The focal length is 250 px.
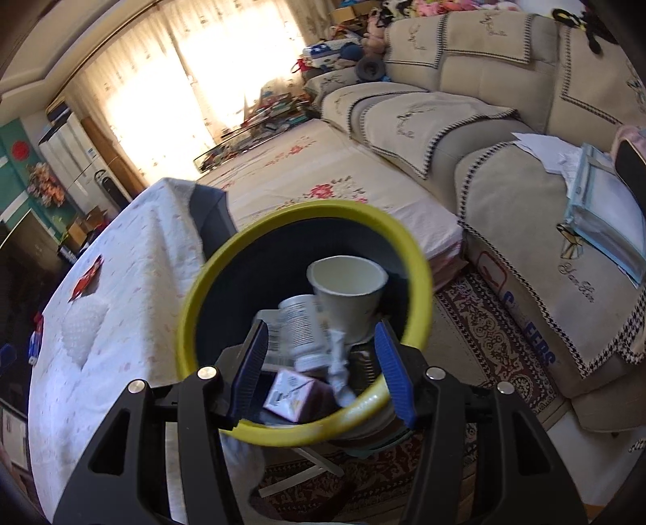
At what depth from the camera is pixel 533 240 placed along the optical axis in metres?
0.42

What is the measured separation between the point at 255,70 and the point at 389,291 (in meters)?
2.83

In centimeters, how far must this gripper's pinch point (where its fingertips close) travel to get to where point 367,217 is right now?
13.6

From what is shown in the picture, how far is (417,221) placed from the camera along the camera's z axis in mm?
858

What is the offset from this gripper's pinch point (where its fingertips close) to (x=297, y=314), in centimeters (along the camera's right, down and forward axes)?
(-2.7, 2.1, 15.0)

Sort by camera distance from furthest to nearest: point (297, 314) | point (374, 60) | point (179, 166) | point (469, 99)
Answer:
point (179, 166) > point (374, 60) > point (469, 99) > point (297, 314)

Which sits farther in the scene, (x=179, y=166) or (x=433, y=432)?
(x=179, y=166)

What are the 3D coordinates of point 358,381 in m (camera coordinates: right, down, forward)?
(0.042, 0.130, 0.252)

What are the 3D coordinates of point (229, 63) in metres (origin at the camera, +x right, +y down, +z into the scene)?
(-0.969, -2.124, 1.843)

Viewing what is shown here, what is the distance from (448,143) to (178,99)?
8.931 feet

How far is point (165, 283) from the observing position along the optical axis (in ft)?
0.84

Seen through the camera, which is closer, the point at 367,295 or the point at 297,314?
the point at 367,295

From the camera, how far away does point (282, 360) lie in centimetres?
27.4

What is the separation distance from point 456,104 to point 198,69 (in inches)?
100.47

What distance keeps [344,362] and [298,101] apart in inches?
102.69

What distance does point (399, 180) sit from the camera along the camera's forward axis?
1.05m

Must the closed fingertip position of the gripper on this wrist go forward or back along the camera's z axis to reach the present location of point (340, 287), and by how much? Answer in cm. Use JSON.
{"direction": "forward", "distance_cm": 13.0}

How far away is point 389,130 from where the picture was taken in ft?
3.07

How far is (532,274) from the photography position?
0.44 metres

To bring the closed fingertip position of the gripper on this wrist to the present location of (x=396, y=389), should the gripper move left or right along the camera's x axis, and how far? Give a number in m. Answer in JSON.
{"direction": "right", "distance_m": 0.027}

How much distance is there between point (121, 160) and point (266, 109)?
5.997 ft

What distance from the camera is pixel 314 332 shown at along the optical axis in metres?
0.27

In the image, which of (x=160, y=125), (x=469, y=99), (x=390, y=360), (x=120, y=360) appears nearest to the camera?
(x=390, y=360)

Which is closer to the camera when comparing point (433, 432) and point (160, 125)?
point (433, 432)

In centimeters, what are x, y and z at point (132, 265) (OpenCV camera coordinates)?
(-23.8, 0.2, 24.7)

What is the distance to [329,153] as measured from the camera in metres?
1.47

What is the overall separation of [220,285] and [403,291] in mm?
200
